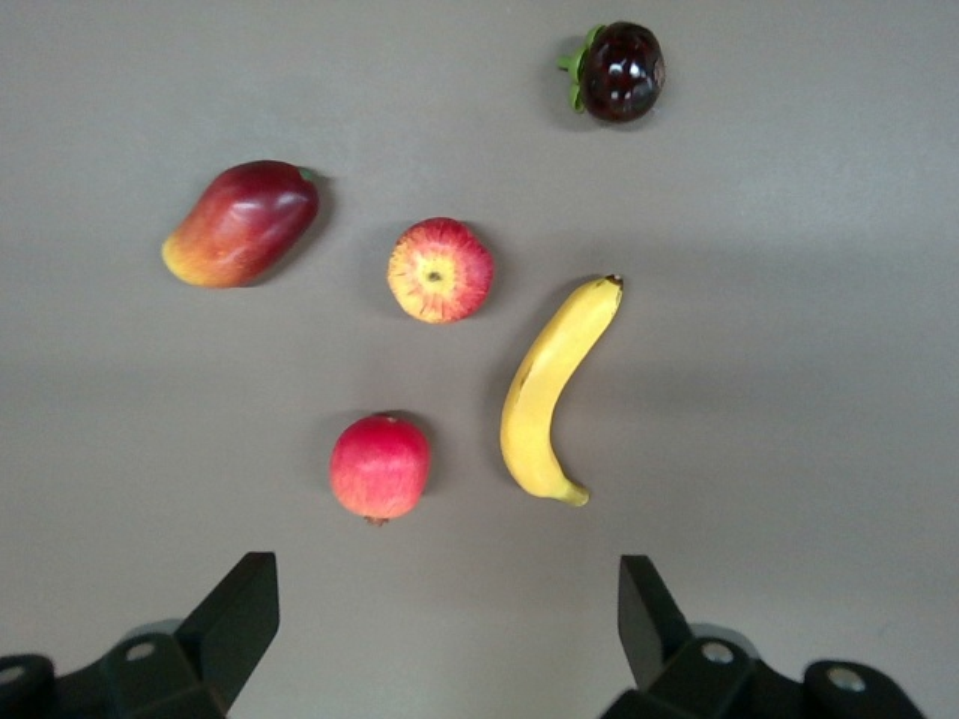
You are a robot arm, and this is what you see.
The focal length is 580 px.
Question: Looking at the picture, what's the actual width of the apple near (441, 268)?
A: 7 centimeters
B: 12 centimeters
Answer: A: 7 centimeters

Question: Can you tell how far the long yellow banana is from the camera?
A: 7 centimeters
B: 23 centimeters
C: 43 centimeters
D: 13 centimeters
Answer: C: 43 centimeters

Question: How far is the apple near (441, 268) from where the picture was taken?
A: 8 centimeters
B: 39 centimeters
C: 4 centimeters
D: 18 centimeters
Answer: B: 39 centimeters

